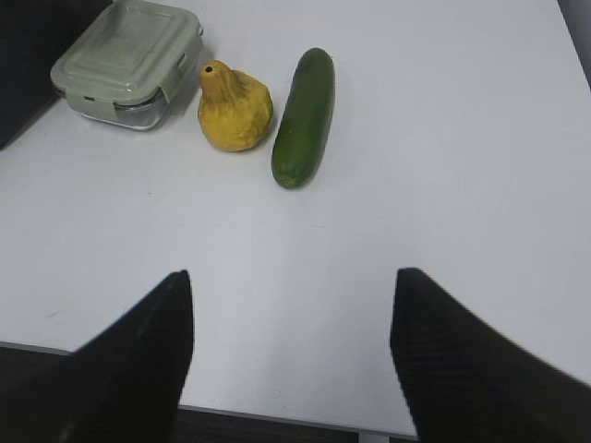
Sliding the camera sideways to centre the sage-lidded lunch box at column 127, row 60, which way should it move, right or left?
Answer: left
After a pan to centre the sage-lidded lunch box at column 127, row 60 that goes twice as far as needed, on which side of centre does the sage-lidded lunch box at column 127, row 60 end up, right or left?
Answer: right
